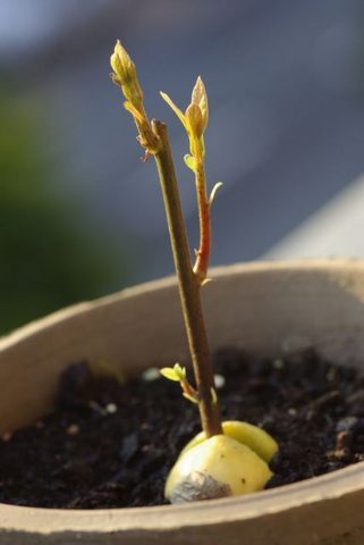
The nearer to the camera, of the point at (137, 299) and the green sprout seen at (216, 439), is the green sprout seen at (216, 439).
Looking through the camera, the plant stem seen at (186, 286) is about fifty-nine centimetres away.
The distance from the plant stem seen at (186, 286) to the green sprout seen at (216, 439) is six centimetres.
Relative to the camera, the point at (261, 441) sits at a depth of sixty-one centimetres.
